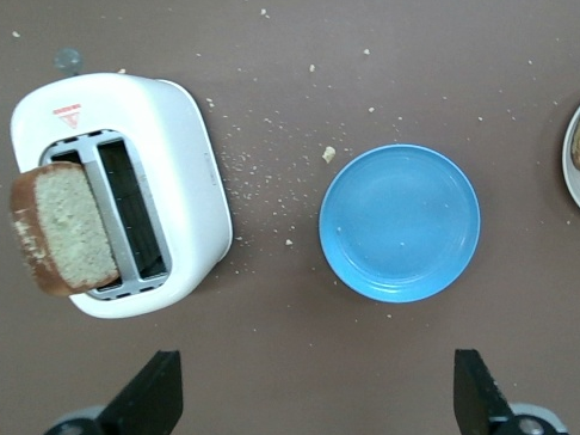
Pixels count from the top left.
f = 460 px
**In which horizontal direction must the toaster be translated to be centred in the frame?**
right

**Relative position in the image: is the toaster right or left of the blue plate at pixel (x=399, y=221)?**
left

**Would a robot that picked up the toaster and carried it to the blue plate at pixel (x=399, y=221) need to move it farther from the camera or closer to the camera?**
farther

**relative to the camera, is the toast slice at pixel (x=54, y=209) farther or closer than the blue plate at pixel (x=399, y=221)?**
closer

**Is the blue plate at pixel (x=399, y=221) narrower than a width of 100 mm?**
no

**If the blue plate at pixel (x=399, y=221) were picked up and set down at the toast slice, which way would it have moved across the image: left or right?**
left

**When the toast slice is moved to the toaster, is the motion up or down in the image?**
up

